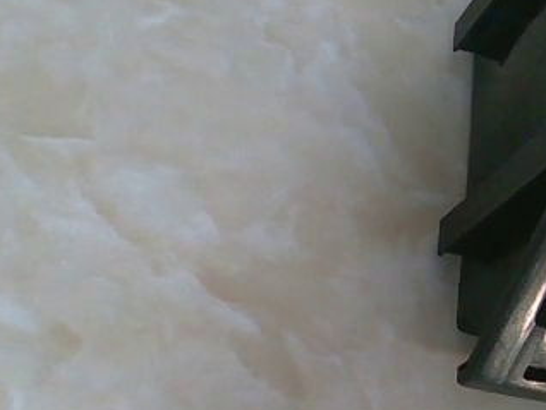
Q1. Any idea how far the surface at 191,376 is from the surface at 478,60? Answer in a sentence.
A1. The surface at 478,60 lies at a distance from the surface at 191,376 of about 170 millimeters.

Q2. Work out how far the surface at 244,235 is from the camera's viewpoint. Answer in a sentence.
A2. The picture puts the surface at 244,235 at a depth of 227 millimeters.

Q3. The surface at 38,218 is how far from the camera? Answer in a sentence.
A3. The picture puts the surface at 38,218 at a depth of 213 millimeters.

Q4. Say the depth of the surface at 478,60. Answer in a sentence.
A4. The surface at 478,60 has a depth from the camera of 277 millimeters.

Q5. Give me the range from the camera to the surface at 313,174. Answer in a sentence.
A5. The surface at 313,174 lies at roughly 243 millimeters from the camera.

Q6. What's the camera depth reading for the surface at 191,376? Answer in a sentence.
A6. The camera sees the surface at 191,376 at a depth of 202 millimeters.

